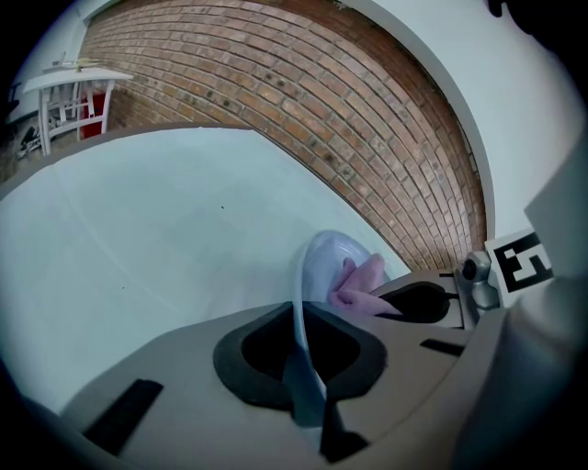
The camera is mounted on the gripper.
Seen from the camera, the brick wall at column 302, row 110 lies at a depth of 0.433 m.
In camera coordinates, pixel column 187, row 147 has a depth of 0.160 m.
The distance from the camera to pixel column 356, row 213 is 0.562 m.
